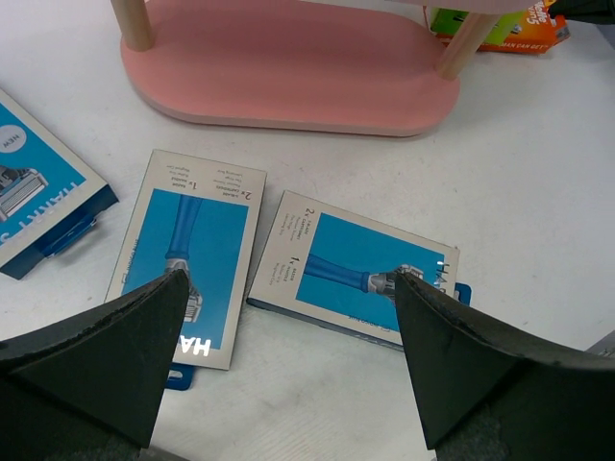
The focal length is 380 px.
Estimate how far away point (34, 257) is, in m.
0.328
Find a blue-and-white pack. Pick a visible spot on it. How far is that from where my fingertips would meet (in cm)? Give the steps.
Where the fingertips would meet: at (292, 278), depth ≈ 14.9 cm
Blue-and-white pack: at (332, 261), depth ≈ 35.6 cm
Ahead = object depth - fingertip depth = 35.6 - 14.9 = 20.7 cm
Right of the fingertips ≈ 3.0 cm
Down from the fingertips ≈ 0.8 cm
Distance = √(ahead² + right² + down²) = √(20.7² + 3.0² + 0.8²) = 20.9 cm
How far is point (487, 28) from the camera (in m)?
0.390
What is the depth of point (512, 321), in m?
0.404
